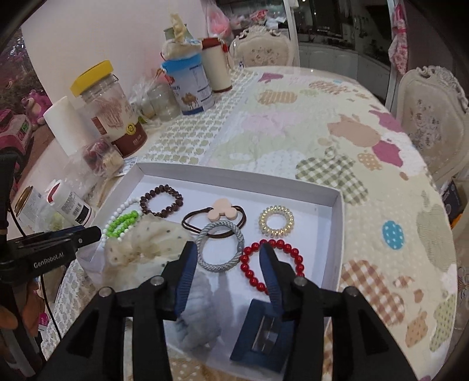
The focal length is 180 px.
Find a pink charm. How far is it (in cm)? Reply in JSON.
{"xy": [222, 207], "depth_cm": 23.1}
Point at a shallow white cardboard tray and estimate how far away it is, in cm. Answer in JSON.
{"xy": [316, 207], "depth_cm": 20.7}
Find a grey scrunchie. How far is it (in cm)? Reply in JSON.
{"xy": [201, 238], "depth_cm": 20.4}
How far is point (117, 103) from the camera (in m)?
0.316
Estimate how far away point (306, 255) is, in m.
0.176
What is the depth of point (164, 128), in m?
0.442
